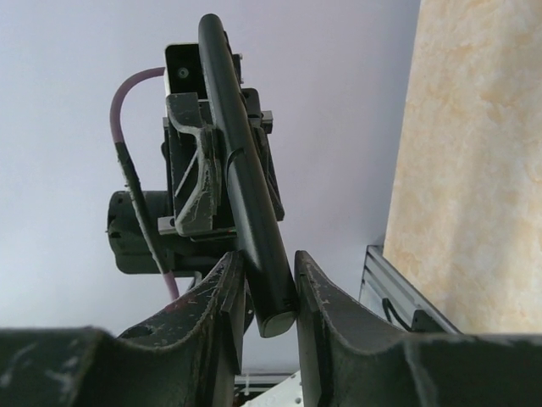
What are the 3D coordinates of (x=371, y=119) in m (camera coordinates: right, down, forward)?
(0.179, -0.148, 0.647)

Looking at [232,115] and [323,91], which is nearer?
[232,115]

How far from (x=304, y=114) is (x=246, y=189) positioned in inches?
20.49

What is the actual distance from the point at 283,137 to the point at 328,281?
551 mm

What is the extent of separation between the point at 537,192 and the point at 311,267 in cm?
31.0

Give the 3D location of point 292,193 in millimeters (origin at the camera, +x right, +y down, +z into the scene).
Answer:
(40, -18, 667)

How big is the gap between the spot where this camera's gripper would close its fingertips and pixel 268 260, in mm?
23

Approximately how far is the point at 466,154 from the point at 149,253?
367 mm

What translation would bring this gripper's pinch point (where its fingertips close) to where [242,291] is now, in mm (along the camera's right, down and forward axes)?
(-9, 8, -27)

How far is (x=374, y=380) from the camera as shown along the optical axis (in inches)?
1.68

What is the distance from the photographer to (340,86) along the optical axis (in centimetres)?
62.7

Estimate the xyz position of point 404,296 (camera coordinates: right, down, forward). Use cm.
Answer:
(20.5, 14.2, 55.4)

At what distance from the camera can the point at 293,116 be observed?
2.073 feet

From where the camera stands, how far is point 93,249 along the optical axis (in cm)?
64.9

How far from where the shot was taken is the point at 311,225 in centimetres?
68.7

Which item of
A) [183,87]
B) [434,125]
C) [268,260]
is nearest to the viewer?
[268,260]

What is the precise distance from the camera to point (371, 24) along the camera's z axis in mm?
606

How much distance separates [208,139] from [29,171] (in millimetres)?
577

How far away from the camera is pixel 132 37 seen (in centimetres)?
57.4

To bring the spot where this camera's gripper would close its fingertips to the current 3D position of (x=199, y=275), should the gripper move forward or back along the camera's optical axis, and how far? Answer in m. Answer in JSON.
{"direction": "forward", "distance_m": 0.172}

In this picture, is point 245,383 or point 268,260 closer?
point 268,260

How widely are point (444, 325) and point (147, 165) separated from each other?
20.11 inches

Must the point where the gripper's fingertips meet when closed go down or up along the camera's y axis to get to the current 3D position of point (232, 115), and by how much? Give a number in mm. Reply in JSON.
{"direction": "up", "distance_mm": 59}

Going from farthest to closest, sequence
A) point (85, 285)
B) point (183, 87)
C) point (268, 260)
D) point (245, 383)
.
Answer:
point (245, 383)
point (85, 285)
point (183, 87)
point (268, 260)

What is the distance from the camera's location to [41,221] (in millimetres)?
627

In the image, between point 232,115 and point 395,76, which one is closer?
point 232,115

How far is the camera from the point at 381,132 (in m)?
0.655
